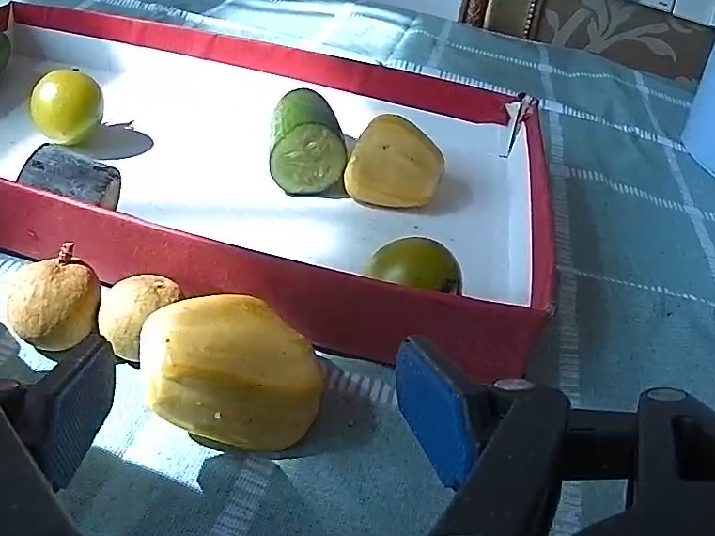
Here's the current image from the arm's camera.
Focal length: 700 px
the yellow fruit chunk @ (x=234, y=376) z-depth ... 0.18 m
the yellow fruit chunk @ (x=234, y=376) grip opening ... 0.05 m
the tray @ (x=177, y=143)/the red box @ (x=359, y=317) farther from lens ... the tray
